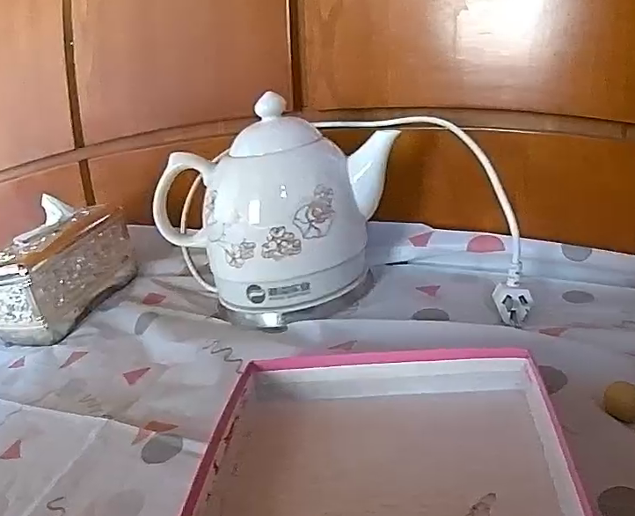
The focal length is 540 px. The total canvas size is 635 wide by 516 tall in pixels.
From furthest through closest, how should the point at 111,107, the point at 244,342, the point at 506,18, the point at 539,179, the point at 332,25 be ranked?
the point at 111,107
the point at 332,25
the point at 539,179
the point at 506,18
the point at 244,342

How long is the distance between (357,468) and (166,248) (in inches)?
19.33

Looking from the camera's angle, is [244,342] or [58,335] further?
[58,335]

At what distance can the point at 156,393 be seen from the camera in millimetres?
399

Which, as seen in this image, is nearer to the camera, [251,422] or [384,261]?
[251,422]

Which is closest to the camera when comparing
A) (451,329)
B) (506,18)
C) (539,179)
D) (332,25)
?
(451,329)

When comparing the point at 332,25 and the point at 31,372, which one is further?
the point at 332,25

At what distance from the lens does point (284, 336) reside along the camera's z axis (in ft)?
1.453

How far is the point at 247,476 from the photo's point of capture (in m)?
0.287

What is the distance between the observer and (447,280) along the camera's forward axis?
508mm

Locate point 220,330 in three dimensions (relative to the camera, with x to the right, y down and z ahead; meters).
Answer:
(-0.086, 0.060, 0.471)

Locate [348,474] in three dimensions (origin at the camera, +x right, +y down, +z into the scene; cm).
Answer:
(1.5, 11.6, 27.7)

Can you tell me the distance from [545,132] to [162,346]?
41.0cm

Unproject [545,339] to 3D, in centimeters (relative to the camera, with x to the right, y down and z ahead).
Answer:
(16.4, 5.5, 36.1)

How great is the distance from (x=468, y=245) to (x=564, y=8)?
261 millimetres

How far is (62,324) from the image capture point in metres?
0.544

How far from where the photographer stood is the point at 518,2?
1.521 feet

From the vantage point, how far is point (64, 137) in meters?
0.774

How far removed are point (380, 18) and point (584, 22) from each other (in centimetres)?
20.1

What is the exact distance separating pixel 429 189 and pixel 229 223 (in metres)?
0.223

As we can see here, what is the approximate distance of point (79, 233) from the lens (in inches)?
22.51

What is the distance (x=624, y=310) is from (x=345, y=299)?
0.823ft

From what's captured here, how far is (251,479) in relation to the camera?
0.285 metres
